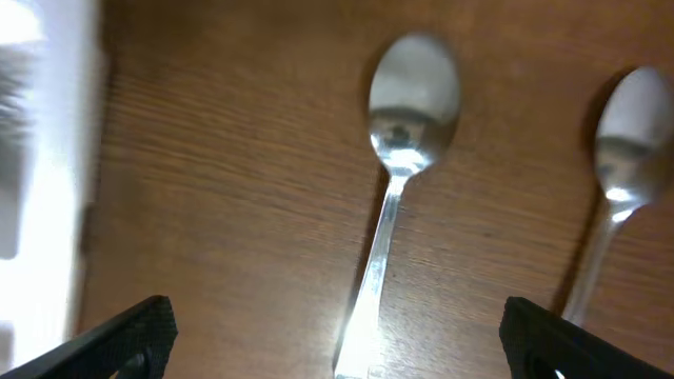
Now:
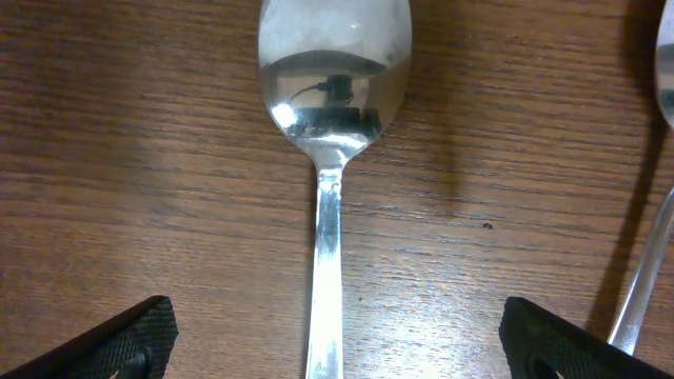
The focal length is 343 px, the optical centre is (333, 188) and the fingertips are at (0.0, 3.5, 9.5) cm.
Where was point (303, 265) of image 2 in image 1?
[360, 245]
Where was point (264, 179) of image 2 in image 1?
[346, 182]
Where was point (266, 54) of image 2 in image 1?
[372, 105]
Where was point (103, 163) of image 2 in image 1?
[240, 155]
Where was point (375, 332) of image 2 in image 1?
[400, 302]
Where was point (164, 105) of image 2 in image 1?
[291, 124]
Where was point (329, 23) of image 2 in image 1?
[412, 94]
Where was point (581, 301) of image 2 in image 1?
[544, 297]
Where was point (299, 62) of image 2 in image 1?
[391, 114]
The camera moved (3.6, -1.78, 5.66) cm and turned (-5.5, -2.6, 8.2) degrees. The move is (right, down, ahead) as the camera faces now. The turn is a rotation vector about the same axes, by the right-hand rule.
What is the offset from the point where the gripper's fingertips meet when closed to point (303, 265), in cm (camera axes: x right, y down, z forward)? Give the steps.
In image 1: (360, 245)
Lens distortion: small
With the camera's turn undone = (360, 245) rotated by (5.5, 2.6, -8.2) degrees = (381, 206)
Shift in x = 381 − 303 = 78 px
Pixels from centre = 381 − 333 = 48 px
Depth = (focal length × move right − pixels from centre × move ahead) ÷ shift = (343 × 3.6 − 48 × 5.66) ÷ 78 = (1234.8 − 271.68) ÷ 78 = 963.12 ÷ 78 = 12.3 cm
Right of the camera = (x − centre x) × depth ÷ focal length = (303 − 333) × 12.3 ÷ 343 = -1.1 cm
Down from the camera = (y − centre y) × depth ÷ focal length = (265 − 188) × 12.3 ÷ 343 = 2.8 cm
From the fingertips = (right, down, depth) − fingertips = (-1.1, 2.8, 12.3) − (0.0, 3.5, 9.5) = (-1.1, -0.7, 2.8) cm
If I closed now, would that point be between the fingertips? no
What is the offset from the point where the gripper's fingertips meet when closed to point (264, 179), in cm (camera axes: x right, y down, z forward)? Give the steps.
In image 1: (346, 182)
Lens distortion: small
With the camera's turn undone = (346, 182) rotated by (5.5, 2.6, -8.2) degrees = (358, 146)
Shift in x = 358 − 264 = 94 px
Pixels from centre = 358 − 333 = 25 px
Depth = (focal length × move right − pixels from centre × move ahead) ÷ shift = (343 × 3.6 − 25 × 5.66) ÷ 94 = (1234.8 − 141.5) ÷ 94 = 1093.3 ÷ 94 = 11.6 cm
Right of the camera = (x − centre x) × depth ÷ focal length = (264 − 333) × 11.6 ÷ 343 = -2.3 cm
Down from the camera = (y − centre y) × depth ÷ focal length = (179 − 188) × 11.6 ÷ 343 = -0.3 cm
From the fingertips = (right, down, depth) − fingertips = (-2.3, -0.3, 11.6) − (0.0, 3.5, 9.5) = (-2.3, -3.8, 2.1) cm
If I closed now, would that point be between the fingertips? no
